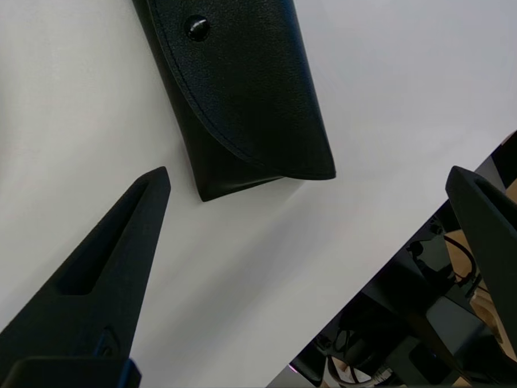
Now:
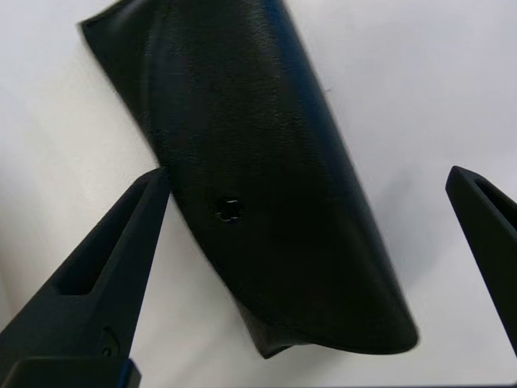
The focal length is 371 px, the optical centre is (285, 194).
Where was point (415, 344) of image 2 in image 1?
[334, 175]
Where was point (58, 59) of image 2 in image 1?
out of view
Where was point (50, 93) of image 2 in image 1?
out of view
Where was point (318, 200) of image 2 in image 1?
[271, 27]
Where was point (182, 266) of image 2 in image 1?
[132, 107]
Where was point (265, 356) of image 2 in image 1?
[203, 199]
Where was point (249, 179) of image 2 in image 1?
[217, 0]
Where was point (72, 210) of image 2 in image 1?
[23, 29]
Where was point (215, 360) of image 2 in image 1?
hidden
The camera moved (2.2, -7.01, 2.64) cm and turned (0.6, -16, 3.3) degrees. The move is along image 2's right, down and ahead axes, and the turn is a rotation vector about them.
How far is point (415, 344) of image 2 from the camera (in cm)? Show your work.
Match in image 1: (334, 175)
Lens distortion: small
With the camera's turn undone = (334, 175) rotated by (-0.6, 16, -3.3) degrees = (445, 171)
Disparity in y = 171 − 344 = -173 px
Pixels from centre = 171 − 194 = -23 px
Depth = (focal length × move down − pixels from centre × move ahead) / disparity = (371 × (-7.01) − (-23) × 2.64) / (-173) = (-2600.71 − (-60.72)) / (-173) = -2539.99 / (-173) = 14.7 cm
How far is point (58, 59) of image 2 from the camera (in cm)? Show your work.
Match in image 1: out of view, so can't triangulate
Depth by eye ≈ 14.3 cm
